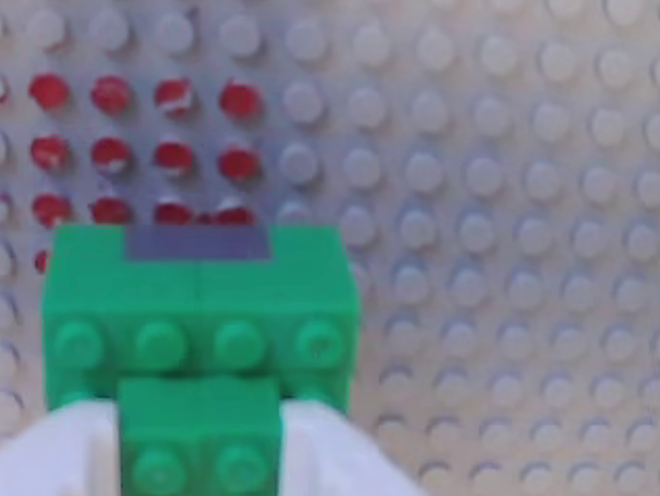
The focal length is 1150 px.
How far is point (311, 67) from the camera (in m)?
0.143
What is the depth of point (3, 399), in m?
0.169
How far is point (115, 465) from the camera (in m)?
0.110
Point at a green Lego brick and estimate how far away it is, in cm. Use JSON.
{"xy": [202, 436], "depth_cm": 11.2}
